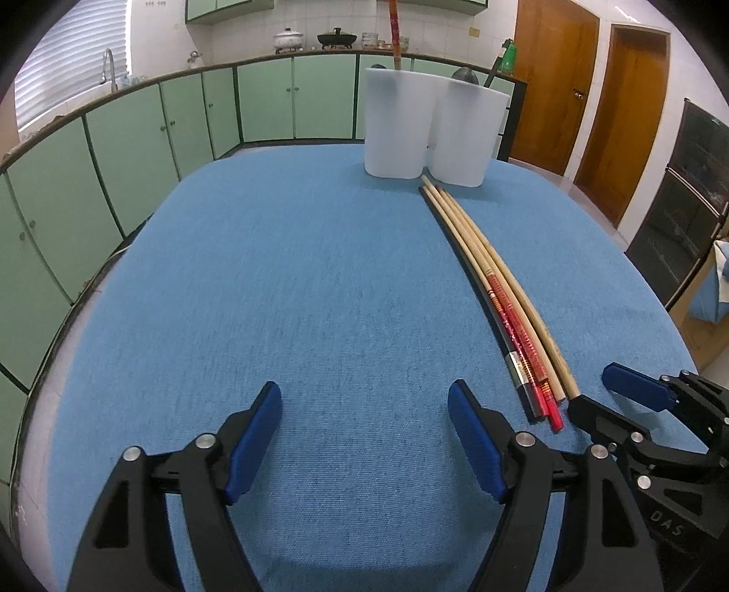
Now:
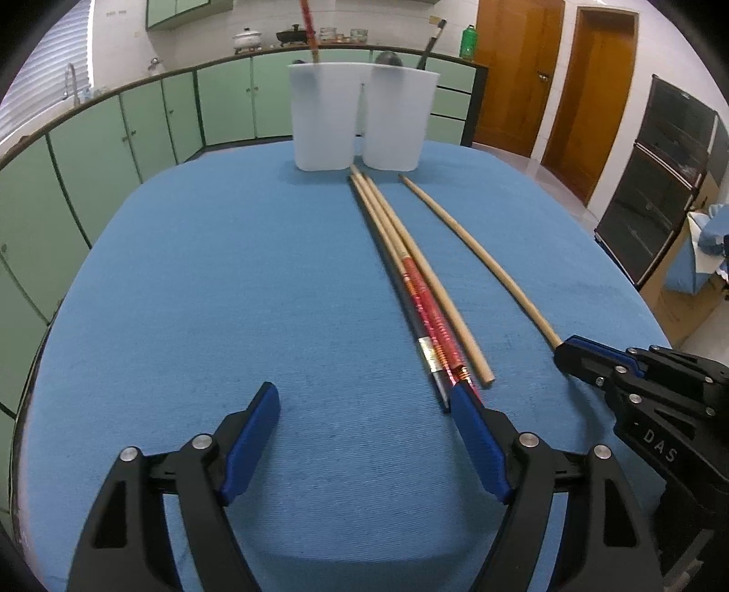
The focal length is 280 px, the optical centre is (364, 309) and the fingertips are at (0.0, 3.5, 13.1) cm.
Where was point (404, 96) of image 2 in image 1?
[477, 113]
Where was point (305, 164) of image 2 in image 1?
[375, 170]
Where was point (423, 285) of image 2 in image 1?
[510, 302]
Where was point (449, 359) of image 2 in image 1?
[536, 372]
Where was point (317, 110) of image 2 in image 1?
[394, 118]
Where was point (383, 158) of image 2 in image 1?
[451, 172]
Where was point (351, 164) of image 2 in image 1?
[422, 175]
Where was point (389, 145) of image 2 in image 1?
[459, 160]
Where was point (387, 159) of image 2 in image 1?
[455, 173]
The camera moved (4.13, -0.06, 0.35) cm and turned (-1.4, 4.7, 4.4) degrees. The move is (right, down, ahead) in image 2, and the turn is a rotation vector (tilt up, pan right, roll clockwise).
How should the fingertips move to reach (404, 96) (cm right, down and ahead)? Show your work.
In image 1: (477, 113)
Lens distortion: too large to triangulate
Depth: about 21.2 cm
Right of the camera: about 4.0 cm
Down from the camera: about -20.8 cm
Offset = (right, down, depth) - fingertips = (4.0, -20.8, 21.2) - (0.0, 3.5, 13.1) = (4.0, -24.3, 8.1) cm
Is that point where the fingertips would close? no
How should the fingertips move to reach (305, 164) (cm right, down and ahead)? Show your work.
In image 1: (375, 170)
Lens distortion: too large to triangulate
Depth: about 26.6 cm
Right of the camera: about -6.3 cm
Down from the camera: about -15.5 cm
Offset = (right, down, depth) - fingertips = (-6.3, -15.5, 26.6) - (0.0, 3.5, 13.1) = (-6.3, -19.0, 13.5) cm
Is that point where the fingertips would close? no
